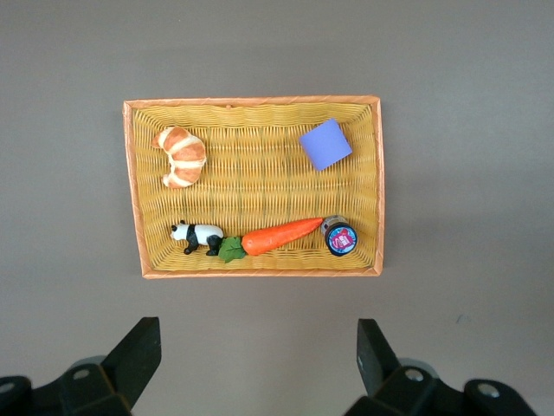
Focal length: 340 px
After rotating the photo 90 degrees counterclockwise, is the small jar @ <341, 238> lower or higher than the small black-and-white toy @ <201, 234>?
higher
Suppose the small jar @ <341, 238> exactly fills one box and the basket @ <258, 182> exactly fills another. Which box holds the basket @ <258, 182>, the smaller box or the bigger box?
the bigger box
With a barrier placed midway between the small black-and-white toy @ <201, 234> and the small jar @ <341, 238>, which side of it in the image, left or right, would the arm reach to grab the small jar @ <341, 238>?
right
